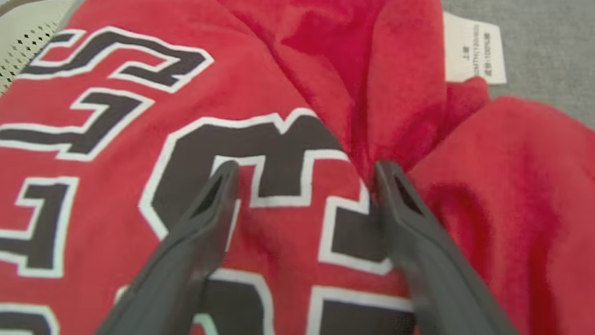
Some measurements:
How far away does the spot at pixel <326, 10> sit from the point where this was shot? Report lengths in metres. 0.110 metres
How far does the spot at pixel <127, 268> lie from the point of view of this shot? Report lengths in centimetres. 8.3 centimetres
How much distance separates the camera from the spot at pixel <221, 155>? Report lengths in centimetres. 9.4 centimetres
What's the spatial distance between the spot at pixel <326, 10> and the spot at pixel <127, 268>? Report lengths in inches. 3.7 inches
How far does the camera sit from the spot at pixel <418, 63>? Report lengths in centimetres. 9.9 centimetres
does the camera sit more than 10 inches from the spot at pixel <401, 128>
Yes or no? No
